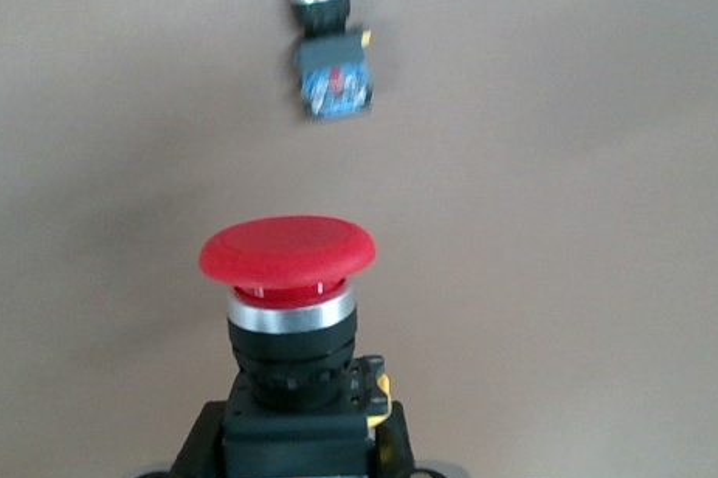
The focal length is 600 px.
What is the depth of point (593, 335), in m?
0.412
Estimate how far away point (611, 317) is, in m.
0.409
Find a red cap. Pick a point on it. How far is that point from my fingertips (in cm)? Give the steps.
Where the fingertips would meet: pixel (302, 432), depth ≈ 16.4 cm
Red cap: pixel (289, 255), depth ≈ 12.9 cm
Forward = object depth - fingertip depth = 12.9 - 16.4 = -3.5 cm
Right of the fingertips ≈ 0.0 cm
Down from the fingertips ≈ -5.1 cm
Total distance = sqrt(forward^2 + right^2 + down^2) = sqrt((-3.5)^2 + 0.0^2 + (-5.1)^2) = 6.2 cm
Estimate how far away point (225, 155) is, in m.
0.339
